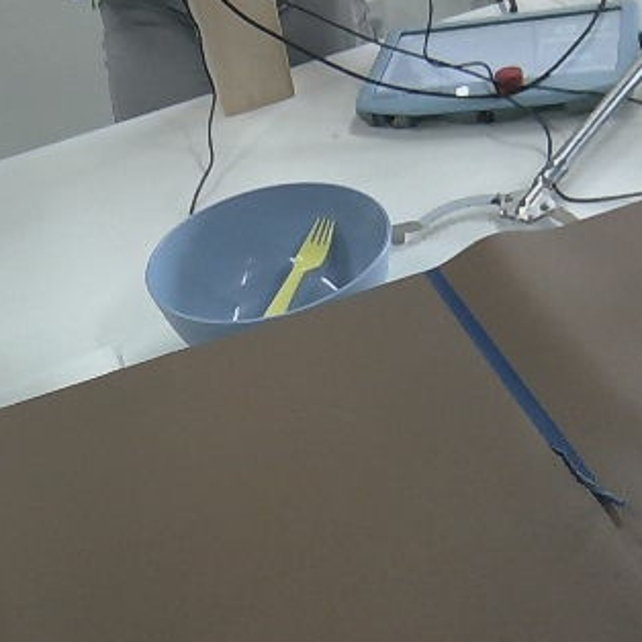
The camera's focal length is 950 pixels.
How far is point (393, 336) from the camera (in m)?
0.611
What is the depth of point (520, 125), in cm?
98.3
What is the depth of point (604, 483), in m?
0.484
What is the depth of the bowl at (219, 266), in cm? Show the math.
True size ≈ 19.4 cm
Opposite edges: (150, 293), (384, 214)
Size in pixels = √((384 - 150)² + (293 - 214)²) = 247 px
Depth = focal length × true size / size in pixels = 950 × 19.4 / 247 = 74.6 cm
